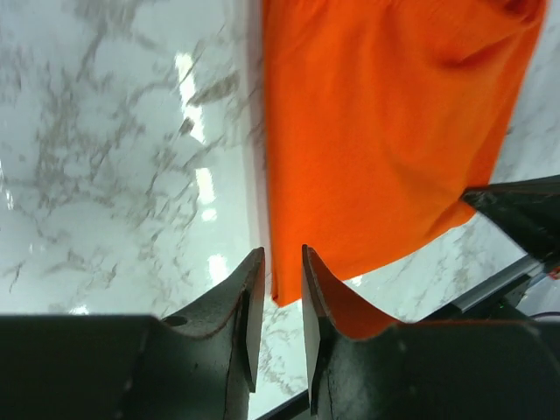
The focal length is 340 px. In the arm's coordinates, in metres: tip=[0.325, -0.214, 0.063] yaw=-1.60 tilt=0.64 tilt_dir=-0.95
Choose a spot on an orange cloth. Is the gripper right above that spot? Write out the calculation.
Orange cloth: at (389, 95)
Spot straight below the gripper: (231, 203)
Error right in the picture ≈ 0.107 m
Error up in the picture ≈ 0.049 m
Picture right, in the arm's axes = (cos(yaw), sin(yaw)) = (cos(-1.60), sin(-1.60)) = (-0.029, -1.000)
Picture up, in the arm's axes = (-sin(yaw), cos(yaw)) = (1.000, -0.029)
Move = error right × picture right + error up × picture up = 0.107 × (-0.029, -1.000) + 0.049 × (1.000, -0.029) = (0.046, -0.108) m
New position = tip + move = (0.325, -0.214) + (0.046, -0.108) = (0.371, -0.322) m
Length of the move = √(0.046² + (-0.108)²) = 0.117 m
Lined up (within 0.02 m)? 0.117 ≥ 0.02, so no
